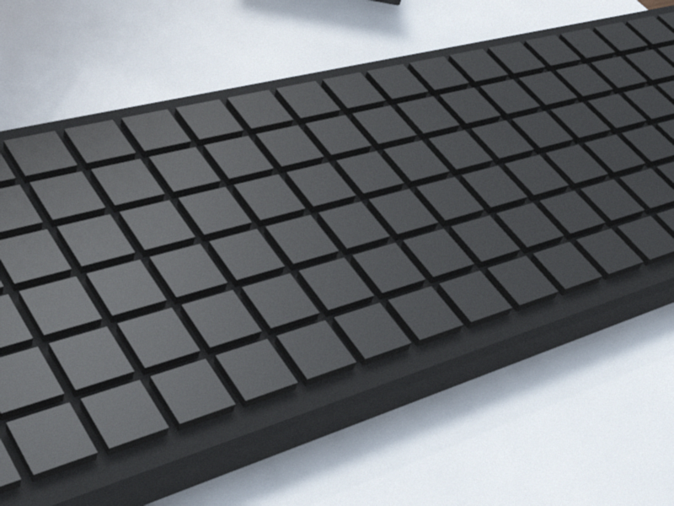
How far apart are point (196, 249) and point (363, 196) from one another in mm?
63

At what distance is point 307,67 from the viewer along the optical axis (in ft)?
1.478

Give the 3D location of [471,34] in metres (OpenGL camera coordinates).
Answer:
(0.055, 0.088, -0.494)

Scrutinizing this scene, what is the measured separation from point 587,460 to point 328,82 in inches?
6.14

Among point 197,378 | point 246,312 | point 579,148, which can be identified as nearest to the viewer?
point 197,378

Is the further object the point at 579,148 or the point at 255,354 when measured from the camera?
the point at 579,148

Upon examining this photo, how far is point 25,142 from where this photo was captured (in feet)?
1.176

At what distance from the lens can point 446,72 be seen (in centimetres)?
43.9

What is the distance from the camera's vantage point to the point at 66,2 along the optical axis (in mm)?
443

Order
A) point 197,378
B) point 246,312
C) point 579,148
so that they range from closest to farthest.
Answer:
point 197,378 < point 246,312 < point 579,148

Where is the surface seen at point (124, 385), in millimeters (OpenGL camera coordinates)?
(-53, -33, -304)

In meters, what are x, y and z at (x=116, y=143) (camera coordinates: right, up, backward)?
(-0.067, 0.033, -0.368)

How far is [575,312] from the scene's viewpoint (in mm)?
369

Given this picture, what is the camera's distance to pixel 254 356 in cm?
32.1

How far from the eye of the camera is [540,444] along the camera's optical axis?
1.137ft

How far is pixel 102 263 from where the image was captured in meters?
0.333

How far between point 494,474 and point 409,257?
7.1 cm

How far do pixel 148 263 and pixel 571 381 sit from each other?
0.131 meters

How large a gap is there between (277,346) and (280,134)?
8.8 cm

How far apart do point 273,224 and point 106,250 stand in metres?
0.051

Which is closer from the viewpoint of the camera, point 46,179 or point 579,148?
point 46,179

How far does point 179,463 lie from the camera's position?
0.296 metres
